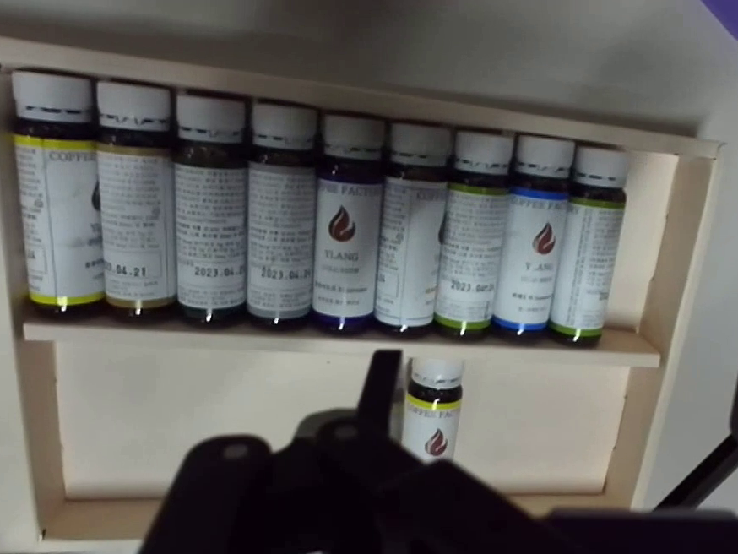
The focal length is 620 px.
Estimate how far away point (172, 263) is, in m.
0.218
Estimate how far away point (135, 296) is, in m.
0.216
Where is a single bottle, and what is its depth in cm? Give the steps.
Location: (431, 426)
Edges: (404, 406), (459, 413)
Size in pixels = √((459 − 404)² + (413 − 406)²) = 55 px
Physical size ≈ 2.3 cm
Distance from the camera = focal length × physical size / size in pixels = 620 × 2.3 / 55 = 25.9 cm
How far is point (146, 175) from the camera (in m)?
0.204
